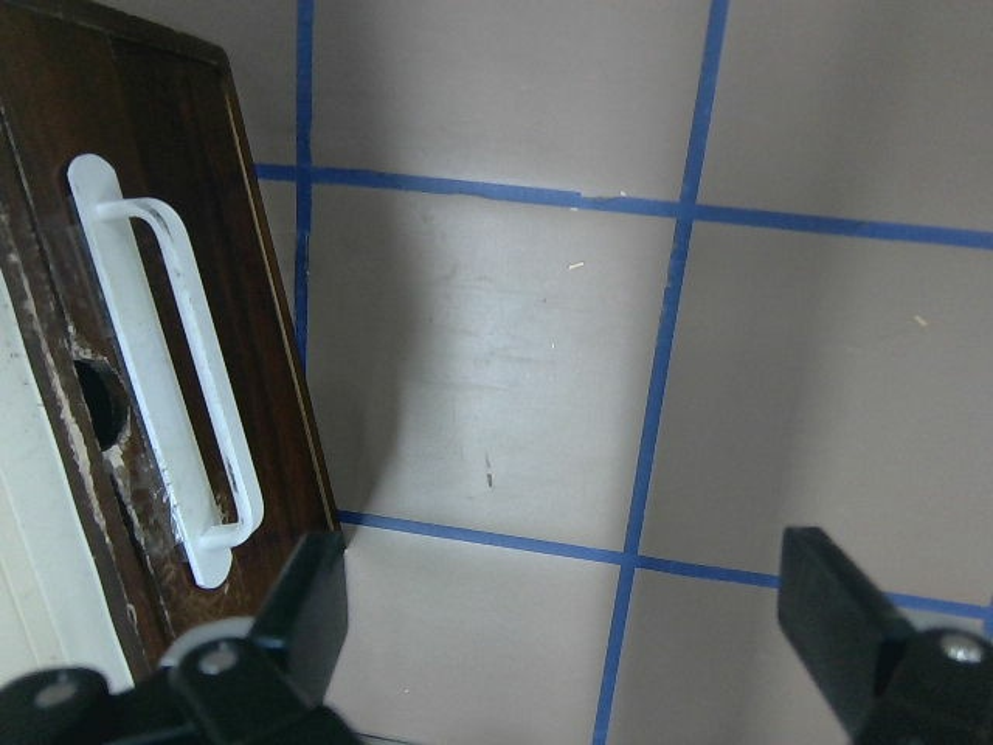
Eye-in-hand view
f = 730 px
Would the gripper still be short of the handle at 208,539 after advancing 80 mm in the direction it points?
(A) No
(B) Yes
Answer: (B)
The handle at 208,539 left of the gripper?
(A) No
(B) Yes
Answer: (B)
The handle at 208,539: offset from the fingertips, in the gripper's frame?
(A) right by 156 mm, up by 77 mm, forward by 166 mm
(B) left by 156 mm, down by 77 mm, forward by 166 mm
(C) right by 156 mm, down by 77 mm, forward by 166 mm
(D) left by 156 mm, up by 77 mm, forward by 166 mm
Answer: (B)
